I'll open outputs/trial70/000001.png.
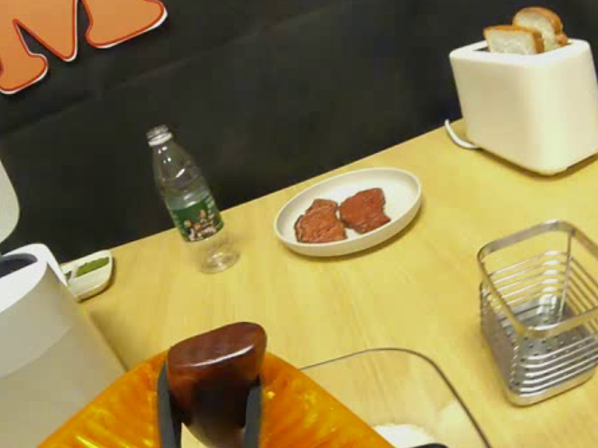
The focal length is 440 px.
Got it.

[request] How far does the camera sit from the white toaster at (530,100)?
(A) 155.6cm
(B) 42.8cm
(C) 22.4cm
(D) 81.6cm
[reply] (B)
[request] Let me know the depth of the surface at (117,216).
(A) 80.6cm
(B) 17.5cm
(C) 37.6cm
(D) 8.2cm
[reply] (A)
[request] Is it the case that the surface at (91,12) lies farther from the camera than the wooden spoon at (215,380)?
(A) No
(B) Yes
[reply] (B)
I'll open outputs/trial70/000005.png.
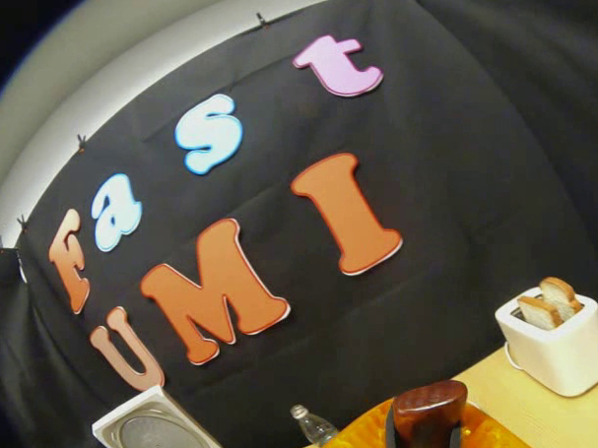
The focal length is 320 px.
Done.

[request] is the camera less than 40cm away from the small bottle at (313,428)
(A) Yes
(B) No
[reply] (B)
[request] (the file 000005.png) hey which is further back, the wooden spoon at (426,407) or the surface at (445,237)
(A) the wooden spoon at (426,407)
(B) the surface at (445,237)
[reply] (B)
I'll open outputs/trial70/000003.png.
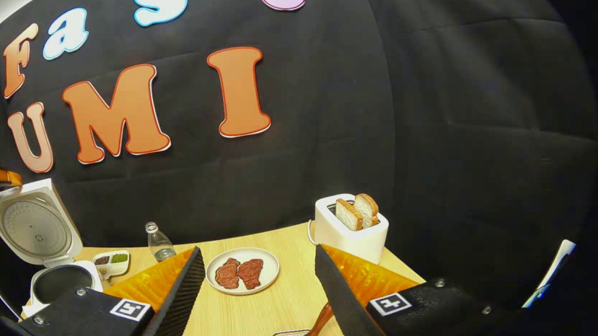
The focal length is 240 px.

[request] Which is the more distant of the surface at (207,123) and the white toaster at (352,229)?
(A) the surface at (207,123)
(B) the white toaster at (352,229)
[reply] (A)
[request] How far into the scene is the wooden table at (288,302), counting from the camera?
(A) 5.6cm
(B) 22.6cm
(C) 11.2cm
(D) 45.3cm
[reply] (D)
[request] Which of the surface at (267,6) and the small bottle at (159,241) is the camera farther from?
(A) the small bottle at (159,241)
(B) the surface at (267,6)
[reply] (B)
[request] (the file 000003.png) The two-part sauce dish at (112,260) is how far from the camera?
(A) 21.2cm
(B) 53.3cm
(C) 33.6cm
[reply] (B)
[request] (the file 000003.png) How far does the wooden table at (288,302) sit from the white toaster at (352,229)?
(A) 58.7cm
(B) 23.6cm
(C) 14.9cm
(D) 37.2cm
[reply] (B)
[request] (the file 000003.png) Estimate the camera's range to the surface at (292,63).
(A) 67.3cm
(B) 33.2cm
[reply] (A)
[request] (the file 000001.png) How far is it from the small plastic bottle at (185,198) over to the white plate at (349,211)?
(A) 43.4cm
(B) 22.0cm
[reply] (B)
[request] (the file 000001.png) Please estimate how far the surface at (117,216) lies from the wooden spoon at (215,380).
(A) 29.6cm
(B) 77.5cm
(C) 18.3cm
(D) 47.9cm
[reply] (B)
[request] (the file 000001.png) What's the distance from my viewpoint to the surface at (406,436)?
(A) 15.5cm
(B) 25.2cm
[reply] (B)
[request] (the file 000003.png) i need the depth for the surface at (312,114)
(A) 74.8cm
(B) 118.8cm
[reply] (A)
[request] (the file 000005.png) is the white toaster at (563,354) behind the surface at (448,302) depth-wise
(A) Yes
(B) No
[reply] (B)
